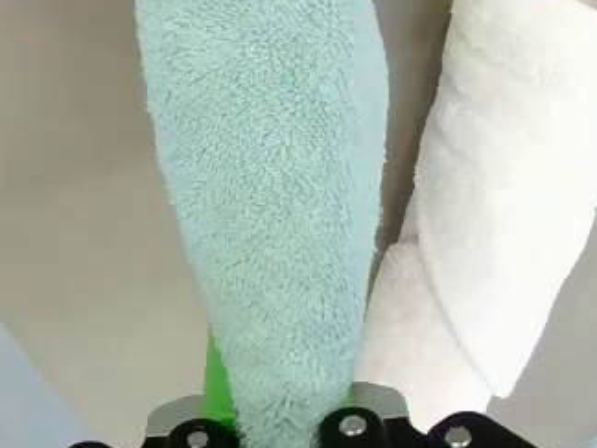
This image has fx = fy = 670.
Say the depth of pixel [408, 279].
28.3 centimeters
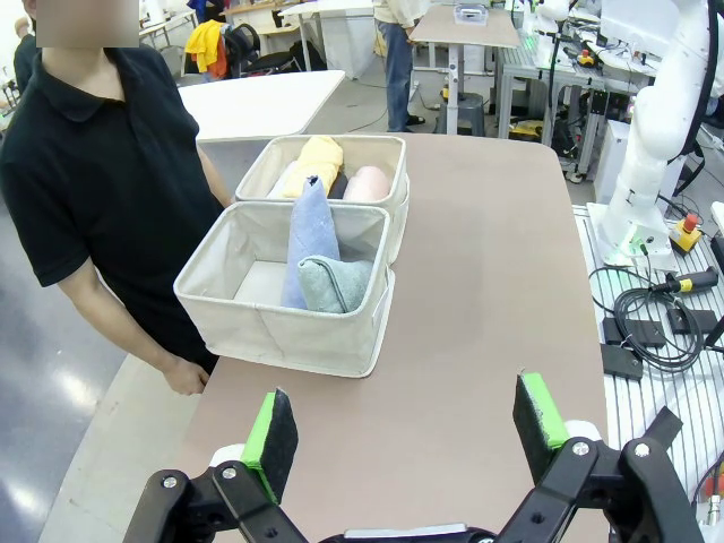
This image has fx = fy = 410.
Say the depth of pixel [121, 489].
125.4 centimeters
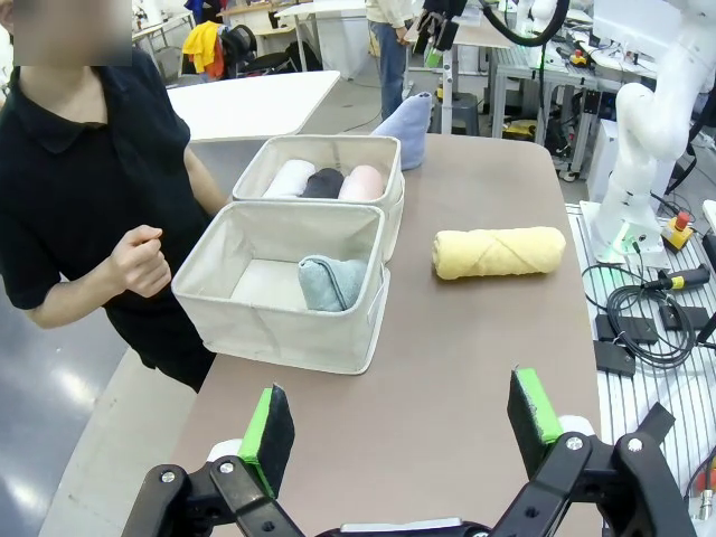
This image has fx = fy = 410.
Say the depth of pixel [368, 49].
400.5 centimeters
